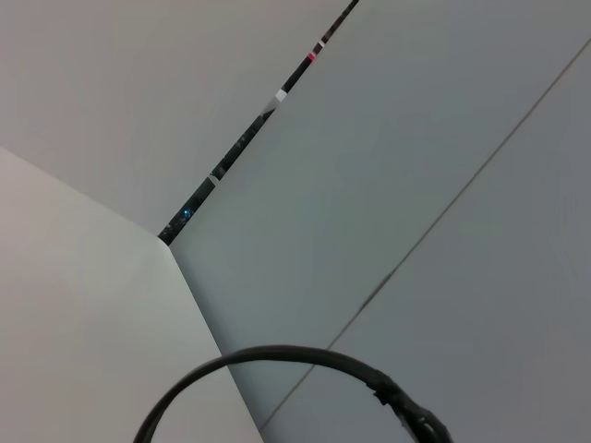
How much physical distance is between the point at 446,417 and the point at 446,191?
0.211 metres

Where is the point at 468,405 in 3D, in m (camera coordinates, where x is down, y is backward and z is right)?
(0.139, -0.429, 0.127)

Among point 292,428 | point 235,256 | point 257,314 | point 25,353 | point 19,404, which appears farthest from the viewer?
point 235,256

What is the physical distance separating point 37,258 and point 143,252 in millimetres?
226

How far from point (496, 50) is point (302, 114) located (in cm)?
28.3

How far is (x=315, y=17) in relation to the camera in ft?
2.543

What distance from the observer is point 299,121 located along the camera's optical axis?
77.5 centimetres

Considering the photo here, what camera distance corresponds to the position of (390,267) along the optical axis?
0.546 m

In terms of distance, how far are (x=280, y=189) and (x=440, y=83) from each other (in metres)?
0.243

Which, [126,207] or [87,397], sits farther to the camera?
[126,207]

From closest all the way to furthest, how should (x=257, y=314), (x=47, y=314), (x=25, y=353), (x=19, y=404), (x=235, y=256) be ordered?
(x=19, y=404)
(x=25, y=353)
(x=47, y=314)
(x=257, y=314)
(x=235, y=256)

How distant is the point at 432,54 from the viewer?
2.107ft

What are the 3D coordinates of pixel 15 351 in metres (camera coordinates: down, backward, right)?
(0.089, -0.391, -0.199)

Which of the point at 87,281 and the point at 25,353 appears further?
the point at 87,281

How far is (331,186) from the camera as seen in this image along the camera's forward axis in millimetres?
664

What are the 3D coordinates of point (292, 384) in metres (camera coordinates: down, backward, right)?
(0.163, -0.564, -0.010)

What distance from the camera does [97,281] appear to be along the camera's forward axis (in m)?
0.576

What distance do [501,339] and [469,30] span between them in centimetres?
35.2

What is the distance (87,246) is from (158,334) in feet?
0.464

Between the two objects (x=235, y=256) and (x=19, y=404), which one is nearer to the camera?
(x=19, y=404)

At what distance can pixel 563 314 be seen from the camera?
0.412 m

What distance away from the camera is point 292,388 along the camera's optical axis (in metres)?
0.561

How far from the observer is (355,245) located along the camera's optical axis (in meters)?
0.592
